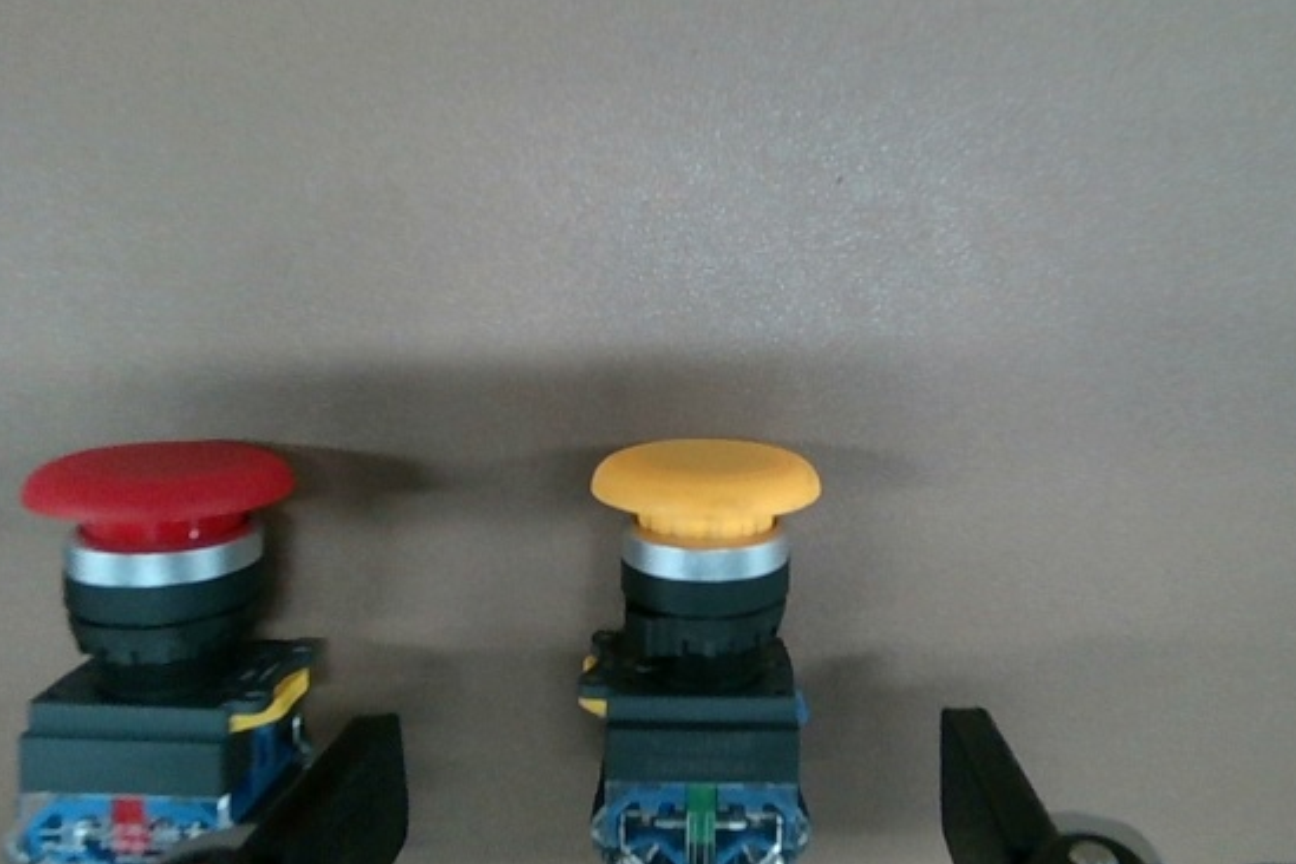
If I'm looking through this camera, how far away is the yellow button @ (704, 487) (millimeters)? Approximately 155 mm
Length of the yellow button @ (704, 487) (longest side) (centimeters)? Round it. Approximately 4 cm
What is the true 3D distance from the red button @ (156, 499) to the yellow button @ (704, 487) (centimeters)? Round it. Approximately 9 cm
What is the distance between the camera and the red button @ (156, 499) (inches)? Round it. Approximately 6 in
